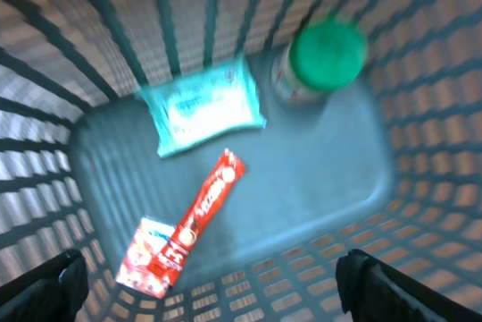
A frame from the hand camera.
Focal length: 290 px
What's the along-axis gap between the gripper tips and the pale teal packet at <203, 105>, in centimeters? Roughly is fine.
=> 23
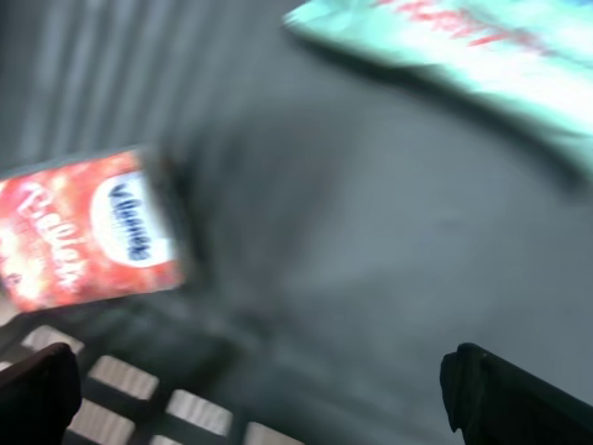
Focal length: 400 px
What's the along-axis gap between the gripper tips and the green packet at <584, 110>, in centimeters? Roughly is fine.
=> 4
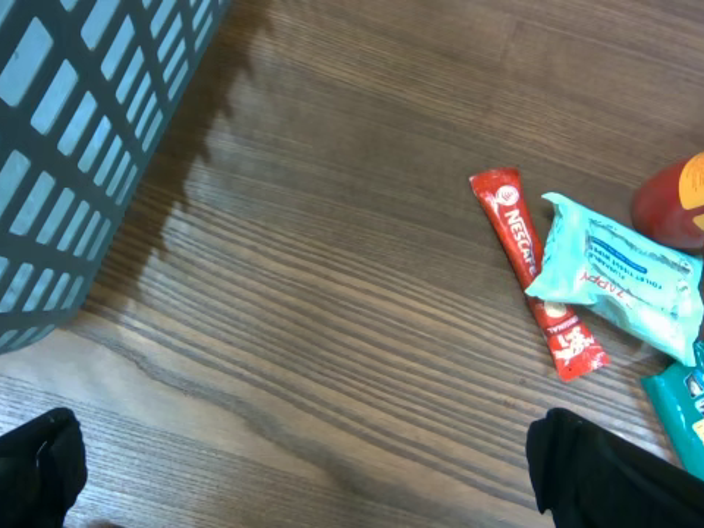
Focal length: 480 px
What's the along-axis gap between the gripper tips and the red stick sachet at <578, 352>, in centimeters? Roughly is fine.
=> 19
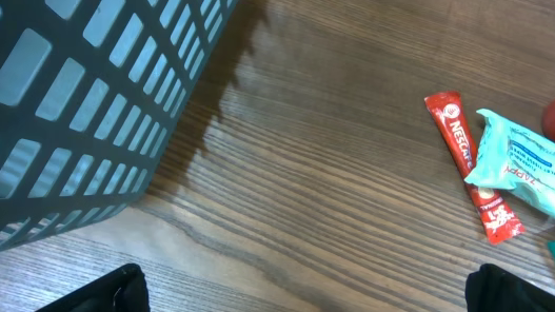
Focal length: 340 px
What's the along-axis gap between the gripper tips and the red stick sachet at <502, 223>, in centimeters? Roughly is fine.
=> 19
